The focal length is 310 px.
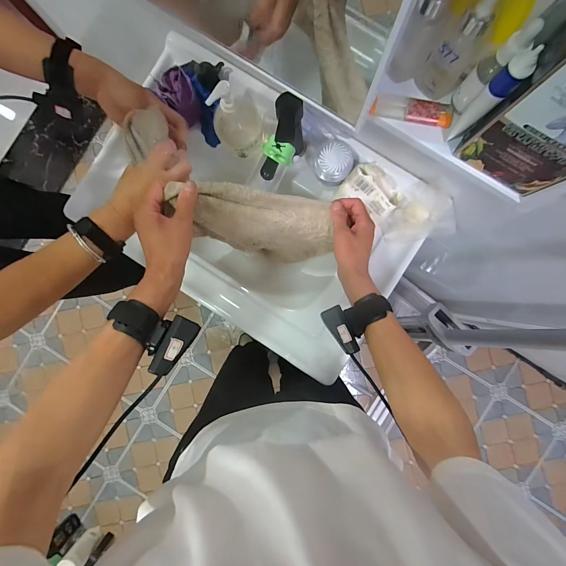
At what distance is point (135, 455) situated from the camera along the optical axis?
1.346m

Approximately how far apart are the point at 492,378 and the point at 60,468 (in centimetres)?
152.4

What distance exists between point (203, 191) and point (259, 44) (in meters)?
0.278

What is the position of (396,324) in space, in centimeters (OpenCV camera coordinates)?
(14.3, 5.2, 39.0)

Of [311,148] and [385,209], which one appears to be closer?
[385,209]

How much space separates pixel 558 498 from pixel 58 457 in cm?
182.0

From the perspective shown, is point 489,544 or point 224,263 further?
point 224,263

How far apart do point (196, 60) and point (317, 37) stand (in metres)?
0.273

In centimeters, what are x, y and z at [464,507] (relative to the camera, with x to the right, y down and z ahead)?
(14.4, 17.8, 24.6)

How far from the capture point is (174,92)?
554 mm

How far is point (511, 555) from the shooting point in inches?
8.17

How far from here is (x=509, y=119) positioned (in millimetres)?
247

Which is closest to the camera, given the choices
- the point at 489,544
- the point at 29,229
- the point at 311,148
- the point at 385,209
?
the point at 489,544

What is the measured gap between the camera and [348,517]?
24.2 cm

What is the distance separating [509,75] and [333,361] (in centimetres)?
45.4

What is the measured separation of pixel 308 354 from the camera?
57.1 cm

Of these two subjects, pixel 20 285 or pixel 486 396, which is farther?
pixel 486 396

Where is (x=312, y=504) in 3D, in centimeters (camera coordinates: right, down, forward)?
(2.4, 17.9, 25.1)

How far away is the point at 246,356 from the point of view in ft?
2.796

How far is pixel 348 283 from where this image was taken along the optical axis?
436 mm

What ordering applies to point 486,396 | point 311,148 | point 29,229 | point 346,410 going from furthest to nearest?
point 486,396
point 29,229
point 311,148
point 346,410

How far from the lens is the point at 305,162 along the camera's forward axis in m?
0.604

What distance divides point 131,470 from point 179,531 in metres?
1.355
